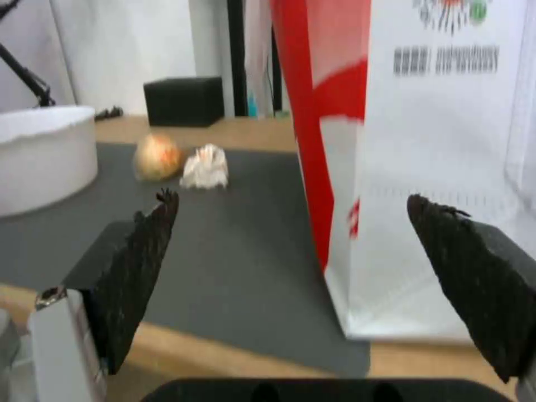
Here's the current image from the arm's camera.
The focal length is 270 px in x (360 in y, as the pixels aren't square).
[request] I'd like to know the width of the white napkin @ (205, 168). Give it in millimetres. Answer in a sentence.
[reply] The breadth of the white napkin @ (205, 168) is about 74 mm.
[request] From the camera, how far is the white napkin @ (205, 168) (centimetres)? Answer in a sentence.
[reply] Seen from the camera, the white napkin @ (205, 168) lies at a depth of 48.1 cm.
